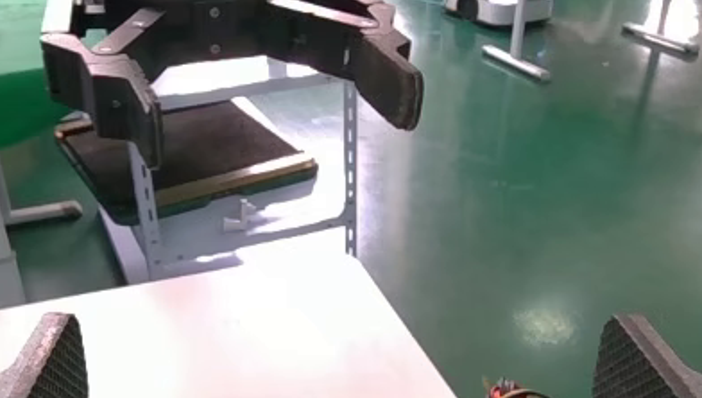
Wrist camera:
deeper object, the surface at (63, 199) vs the white table at (185, 368) ... the surface at (63, 199)
camera range to the surface at (599, 271) ... 2.27 m
camera-to-surface at (434, 285) distance ... 2.19 m
range to the surface at (629, 284) ... 2.21 m
the surface at (640, 126) depth ... 3.17 m
estimated 3D distance, the white table at (185, 368) to the surface at (640, 126) ... 2.66 m
Euclidean distance the surface at (629, 60) to the surface at (221, 156) ... 2.60 m
